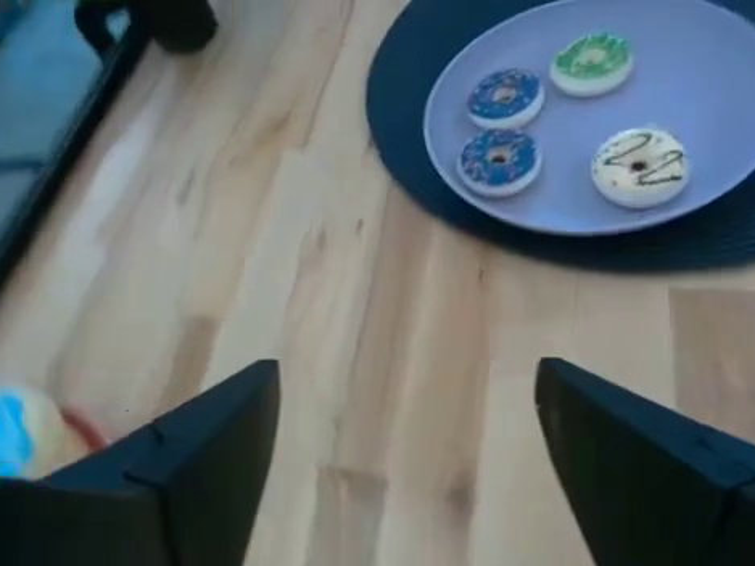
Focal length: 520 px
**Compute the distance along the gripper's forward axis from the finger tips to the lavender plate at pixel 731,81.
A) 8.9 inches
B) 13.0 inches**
A

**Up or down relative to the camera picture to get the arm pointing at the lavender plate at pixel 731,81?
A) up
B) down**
A

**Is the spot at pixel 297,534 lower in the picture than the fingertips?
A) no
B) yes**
B

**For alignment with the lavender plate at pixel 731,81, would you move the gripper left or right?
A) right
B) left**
A

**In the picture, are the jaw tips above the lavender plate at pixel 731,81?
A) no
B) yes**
A

